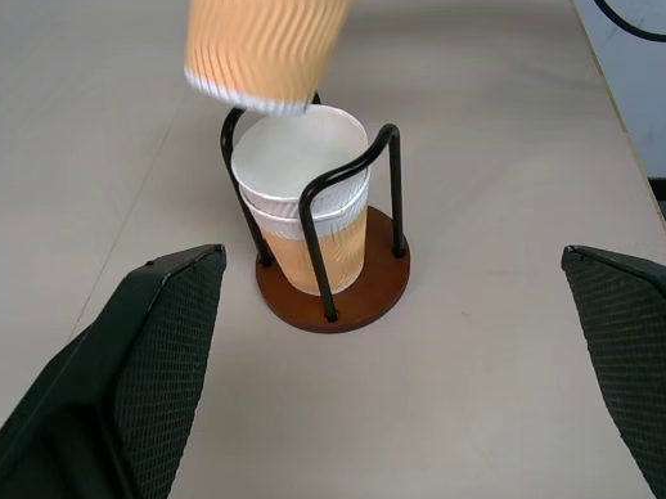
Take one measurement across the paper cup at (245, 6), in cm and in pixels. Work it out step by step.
True size ≈ 6.1 cm
Endpoints: (191, 2), (346, 14)
Apparent size = √((346 − 191)² + (14 − 2)²) = 155 px
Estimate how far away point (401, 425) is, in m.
0.27
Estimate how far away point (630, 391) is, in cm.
8.0
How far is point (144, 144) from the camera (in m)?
0.45
